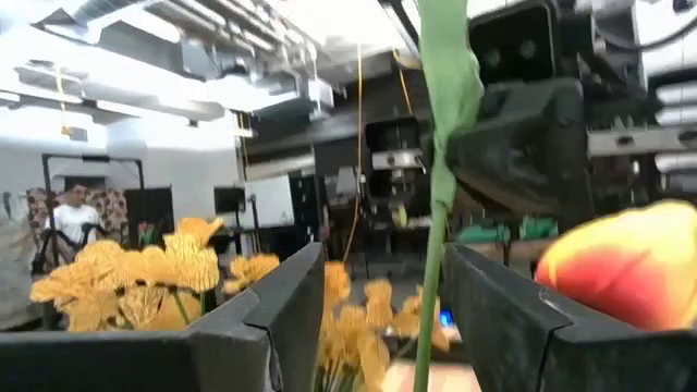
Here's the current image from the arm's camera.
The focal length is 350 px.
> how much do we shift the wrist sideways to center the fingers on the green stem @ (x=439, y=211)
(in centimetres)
The side offset from the fingertips to the green stem @ (x=439, y=211) works out to 2.1 centimetres to the right.
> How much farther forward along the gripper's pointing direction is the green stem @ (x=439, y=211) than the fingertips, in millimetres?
To be level with the green stem @ (x=439, y=211), the gripper must still advance 20 millimetres.
